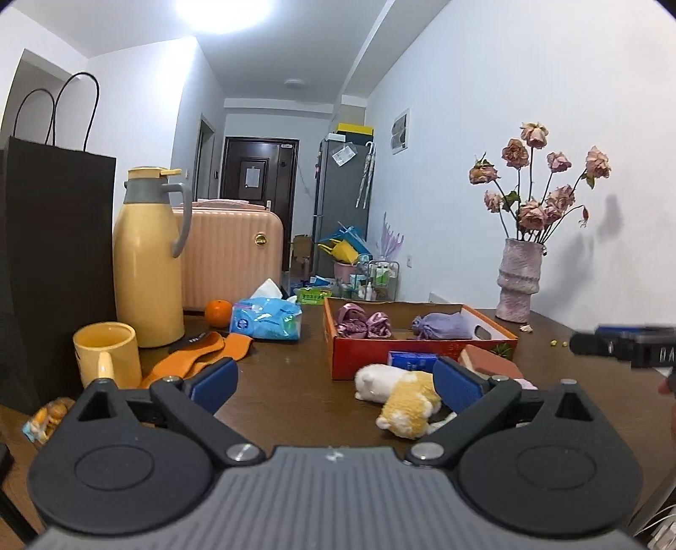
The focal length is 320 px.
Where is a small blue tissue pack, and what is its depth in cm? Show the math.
Position in the image: (257, 317)
Edges: (231, 316), (301, 320)
Apparent size = sqrt((301 - 231)^2 + (320 - 316)^2) = 70 px
Actual size: about 13.0 cm
Distance from the camera = focal length * actual size / apparent size = 320 * 13.0 / 70 = 59.4 cm
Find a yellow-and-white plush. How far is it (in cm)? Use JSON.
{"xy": [414, 400], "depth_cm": 33.1}
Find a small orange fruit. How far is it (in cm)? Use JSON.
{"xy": [219, 310], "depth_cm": 59.7}
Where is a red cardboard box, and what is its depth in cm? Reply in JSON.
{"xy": [348, 354], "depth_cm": 45.4}
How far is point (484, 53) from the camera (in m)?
1.155
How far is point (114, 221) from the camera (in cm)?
237.4
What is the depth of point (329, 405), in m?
0.395
